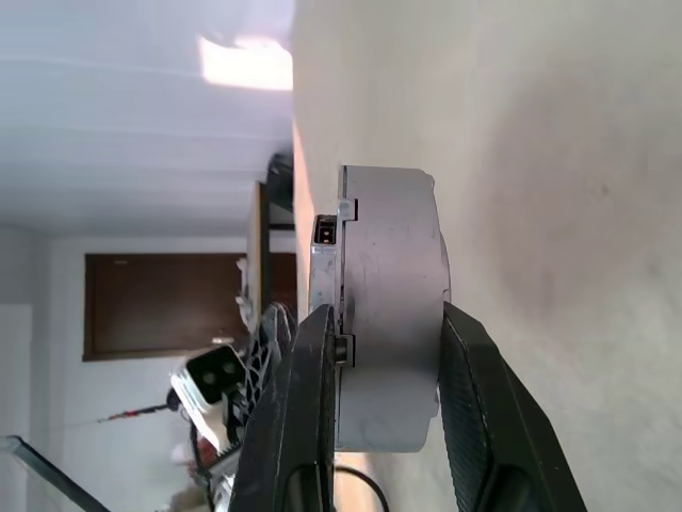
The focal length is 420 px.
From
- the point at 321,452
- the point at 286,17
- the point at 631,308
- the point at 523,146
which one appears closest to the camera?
the point at 321,452

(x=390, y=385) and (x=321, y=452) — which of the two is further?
(x=390, y=385)

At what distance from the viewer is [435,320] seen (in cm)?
9.2

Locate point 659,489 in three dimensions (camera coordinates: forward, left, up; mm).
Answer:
(120, -93, -67)

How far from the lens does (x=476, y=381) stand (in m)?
0.073

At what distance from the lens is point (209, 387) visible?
0.291 meters

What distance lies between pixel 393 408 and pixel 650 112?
4.48 inches

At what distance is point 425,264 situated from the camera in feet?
0.319

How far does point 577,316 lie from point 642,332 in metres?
0.024

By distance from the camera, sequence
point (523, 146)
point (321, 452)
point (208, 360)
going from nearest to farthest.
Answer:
point (321, 452) < point (523, 146) < point (208, 360)

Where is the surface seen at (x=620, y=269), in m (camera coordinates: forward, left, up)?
(0.133, -0.091, -0.004)

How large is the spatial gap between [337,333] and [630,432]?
104 mm

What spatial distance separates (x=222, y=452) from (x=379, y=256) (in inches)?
8.87

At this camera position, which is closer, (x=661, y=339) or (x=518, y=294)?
(x=661, y=339)

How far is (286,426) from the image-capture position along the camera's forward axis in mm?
64

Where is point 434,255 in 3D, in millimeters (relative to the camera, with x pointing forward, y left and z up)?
(99, -23, 0)

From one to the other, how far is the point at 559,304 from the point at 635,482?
6.0 cm

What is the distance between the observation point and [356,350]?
0.093 m

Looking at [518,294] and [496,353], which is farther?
[518,294]

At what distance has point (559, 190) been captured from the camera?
0.157 m

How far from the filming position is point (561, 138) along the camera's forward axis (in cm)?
15.6

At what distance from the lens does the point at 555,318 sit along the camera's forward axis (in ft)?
0.524

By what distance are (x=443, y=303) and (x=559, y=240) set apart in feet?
0.283
